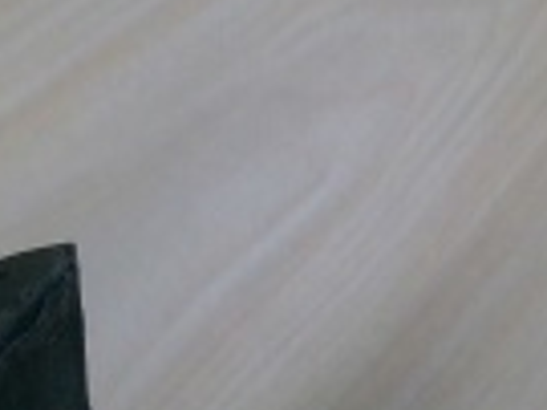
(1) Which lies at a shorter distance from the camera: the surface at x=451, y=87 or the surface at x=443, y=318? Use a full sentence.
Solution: Between the surface at x=451, y=87 and the surface at x=443, y=318, the lens is nearest to the surface at x=443, y=318.
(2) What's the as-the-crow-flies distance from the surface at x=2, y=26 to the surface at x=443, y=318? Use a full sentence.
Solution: The surface at x=2, y=26 and the surface at x=443, y=318 are 0.120 meters apart.
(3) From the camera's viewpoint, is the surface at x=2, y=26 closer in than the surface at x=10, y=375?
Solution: no
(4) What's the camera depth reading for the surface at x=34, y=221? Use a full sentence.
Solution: The z-distance from the camera to the surface at x=34, y=221 is 0.185 meters.
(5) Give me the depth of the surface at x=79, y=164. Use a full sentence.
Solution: The camera sees the surface at x=79, y=164 at a depth of 0.192 meters.
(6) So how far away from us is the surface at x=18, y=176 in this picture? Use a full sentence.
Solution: The z-distance from the camera to the surface at x=18, y=176 is 0.190 meters.
